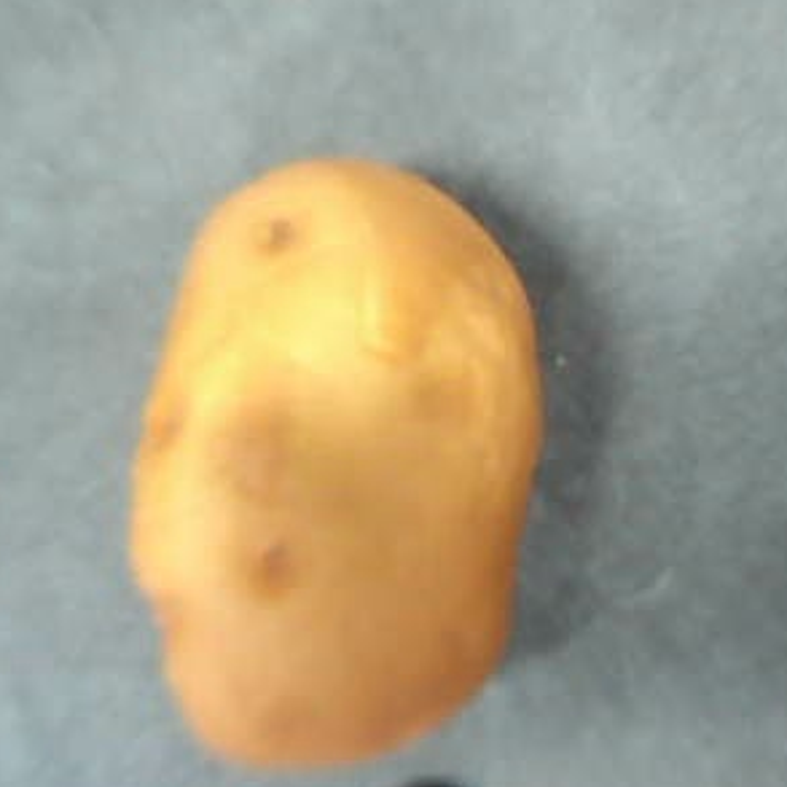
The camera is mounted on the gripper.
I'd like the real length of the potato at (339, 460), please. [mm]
around 93 mm
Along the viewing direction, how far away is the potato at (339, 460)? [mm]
It's about 173 mm away.
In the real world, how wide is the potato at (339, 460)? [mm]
Roughly 61 mm.
